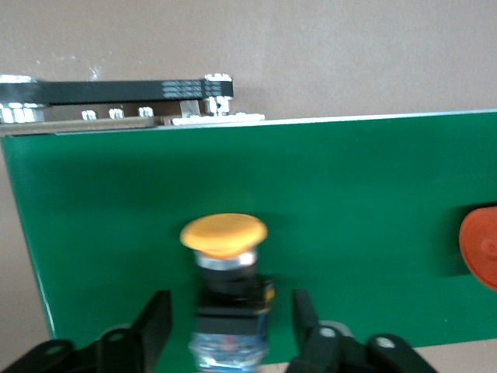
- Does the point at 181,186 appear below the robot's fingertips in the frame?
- no
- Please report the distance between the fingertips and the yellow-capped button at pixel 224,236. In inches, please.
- 1.7 inches
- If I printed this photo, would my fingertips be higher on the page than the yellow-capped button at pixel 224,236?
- no
